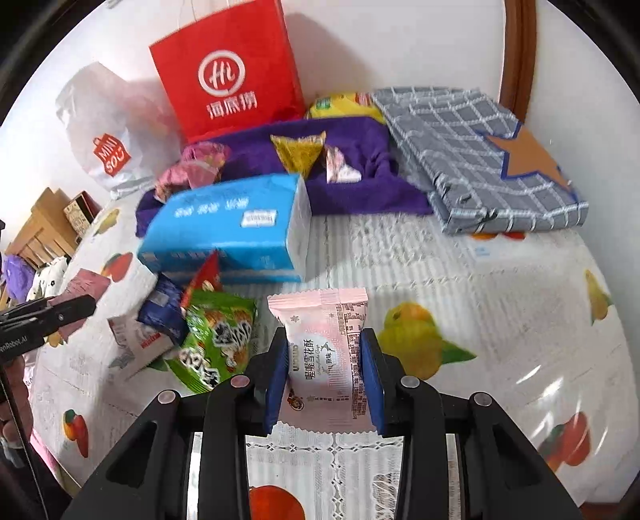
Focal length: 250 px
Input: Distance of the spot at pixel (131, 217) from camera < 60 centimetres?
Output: Yes.
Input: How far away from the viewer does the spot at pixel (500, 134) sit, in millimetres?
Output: About 280 millimetres.
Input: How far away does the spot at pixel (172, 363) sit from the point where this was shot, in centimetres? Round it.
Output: About 15 centimetres.
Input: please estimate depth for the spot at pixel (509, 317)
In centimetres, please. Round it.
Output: About 16 centimetres.
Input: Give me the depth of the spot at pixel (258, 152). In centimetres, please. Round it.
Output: About 36 centimetres.
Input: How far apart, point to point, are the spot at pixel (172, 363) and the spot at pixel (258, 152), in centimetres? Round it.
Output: About 34 centimetres.
